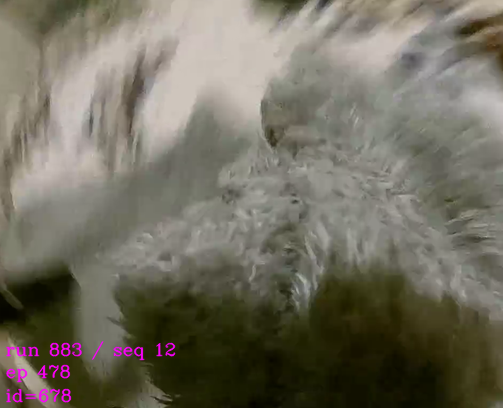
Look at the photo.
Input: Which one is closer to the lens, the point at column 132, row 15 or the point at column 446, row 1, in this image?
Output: the point at column 446, row 1
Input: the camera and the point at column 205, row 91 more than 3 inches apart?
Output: yes
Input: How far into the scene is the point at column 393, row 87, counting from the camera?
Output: approx. 4.6 inches
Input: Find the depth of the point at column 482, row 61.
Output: approx. 4.2 inches
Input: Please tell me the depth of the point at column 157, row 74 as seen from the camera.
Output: approx. 7.9 inches
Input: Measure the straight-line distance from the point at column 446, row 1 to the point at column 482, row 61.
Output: approx. 2.0 inches
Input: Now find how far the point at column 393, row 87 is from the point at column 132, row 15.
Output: approx. 12.2 inches
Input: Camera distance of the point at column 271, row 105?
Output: approx. 5.6 inches
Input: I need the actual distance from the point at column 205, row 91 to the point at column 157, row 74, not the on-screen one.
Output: approx. 2.2 inches
